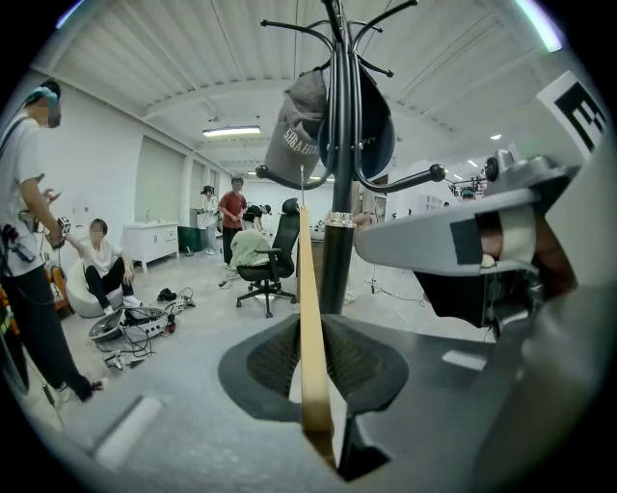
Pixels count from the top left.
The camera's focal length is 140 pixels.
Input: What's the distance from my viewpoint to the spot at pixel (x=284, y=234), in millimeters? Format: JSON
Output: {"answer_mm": 1662}
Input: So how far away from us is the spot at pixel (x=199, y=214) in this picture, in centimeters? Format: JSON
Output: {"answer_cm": 352.9}
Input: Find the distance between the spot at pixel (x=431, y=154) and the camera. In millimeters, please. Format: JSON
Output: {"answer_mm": 2588}
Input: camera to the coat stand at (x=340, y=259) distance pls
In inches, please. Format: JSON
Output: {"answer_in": 9.4}
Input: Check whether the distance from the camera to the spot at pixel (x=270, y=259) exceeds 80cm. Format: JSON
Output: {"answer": true}
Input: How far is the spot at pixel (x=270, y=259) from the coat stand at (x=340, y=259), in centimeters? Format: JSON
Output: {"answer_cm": 118.3}
